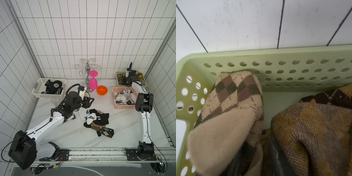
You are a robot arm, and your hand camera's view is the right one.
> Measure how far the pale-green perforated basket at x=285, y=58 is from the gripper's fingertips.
9 centimeters.
